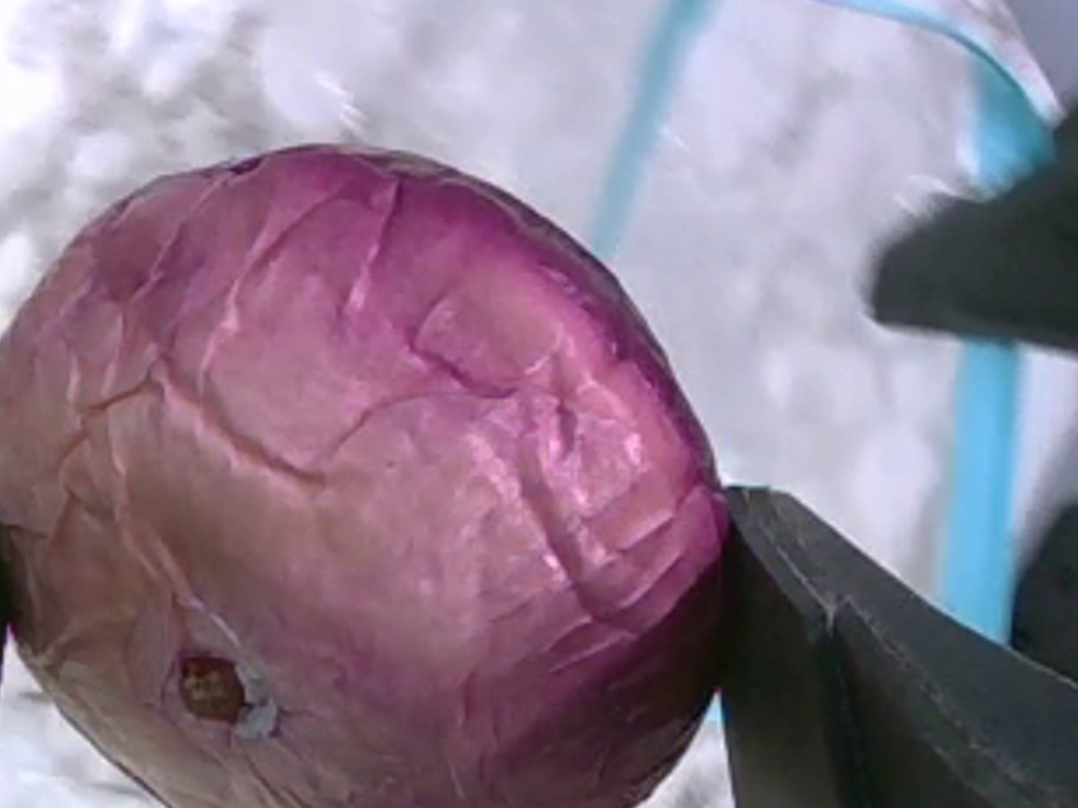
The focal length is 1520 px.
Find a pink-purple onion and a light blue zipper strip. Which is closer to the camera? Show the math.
Pink-purple onion: pixel (344, 452), depth ≈ 11.8 cm
Light blue zipper strip: pixel (964, 557), depth ≈ 62.3 cm
Compare the depths: 11.8 < 62.3
Closer to the camera: pink-purple onion
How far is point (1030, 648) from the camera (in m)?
0.617
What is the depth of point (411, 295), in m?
0.123
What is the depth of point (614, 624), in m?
0.122
